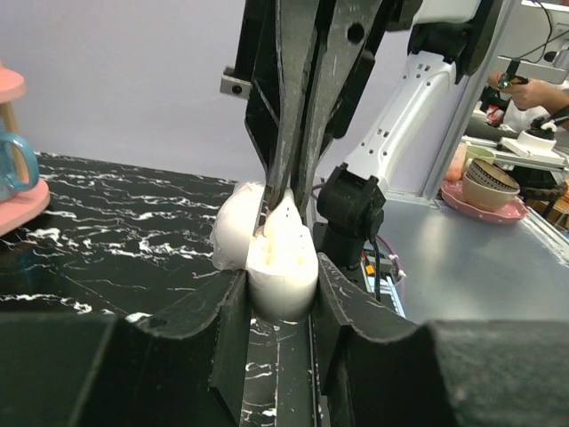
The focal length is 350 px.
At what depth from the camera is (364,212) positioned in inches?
17.77

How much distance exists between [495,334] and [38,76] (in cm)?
88.5

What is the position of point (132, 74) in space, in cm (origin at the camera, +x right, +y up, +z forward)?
(-30.9, 28.6, 69.0)

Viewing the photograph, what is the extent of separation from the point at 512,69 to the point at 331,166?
45.3 centimetres

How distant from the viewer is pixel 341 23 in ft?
0.48

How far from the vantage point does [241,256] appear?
0.390 feet

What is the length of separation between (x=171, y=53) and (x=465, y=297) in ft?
2.24

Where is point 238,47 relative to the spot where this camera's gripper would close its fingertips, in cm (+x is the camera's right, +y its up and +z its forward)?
(-2.4, 11.1, 3.8)

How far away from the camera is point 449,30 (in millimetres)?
443

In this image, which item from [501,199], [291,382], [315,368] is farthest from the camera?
[501,199]

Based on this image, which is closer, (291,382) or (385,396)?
(385,396)

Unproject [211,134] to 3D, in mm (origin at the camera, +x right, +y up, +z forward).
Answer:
(-163, 179, 754)

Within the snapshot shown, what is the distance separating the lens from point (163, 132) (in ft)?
2.46

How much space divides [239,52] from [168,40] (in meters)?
0.57

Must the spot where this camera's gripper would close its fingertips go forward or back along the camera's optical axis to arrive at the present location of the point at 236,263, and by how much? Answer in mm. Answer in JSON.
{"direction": "back", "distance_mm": 30}

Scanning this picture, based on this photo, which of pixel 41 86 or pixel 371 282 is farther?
pixel 41 86

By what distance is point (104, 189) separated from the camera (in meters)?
0.63

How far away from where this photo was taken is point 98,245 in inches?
19.62

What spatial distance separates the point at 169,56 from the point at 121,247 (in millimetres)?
399

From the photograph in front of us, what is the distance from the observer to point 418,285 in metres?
0.54

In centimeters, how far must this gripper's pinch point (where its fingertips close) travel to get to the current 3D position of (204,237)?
42.7

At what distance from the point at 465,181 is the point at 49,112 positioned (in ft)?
3.03

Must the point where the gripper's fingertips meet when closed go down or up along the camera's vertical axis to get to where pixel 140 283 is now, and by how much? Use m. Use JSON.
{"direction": "down", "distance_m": 0.067}

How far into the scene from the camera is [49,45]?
2.172 ft

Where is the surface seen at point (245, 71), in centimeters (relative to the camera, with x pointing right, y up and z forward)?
(-2.2, 8.1, 19.2)

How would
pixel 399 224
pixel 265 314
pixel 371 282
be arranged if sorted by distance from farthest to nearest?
pixel 399 224 > pixel 371 282 > pixel 265 314

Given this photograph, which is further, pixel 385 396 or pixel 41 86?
pixel 41 86
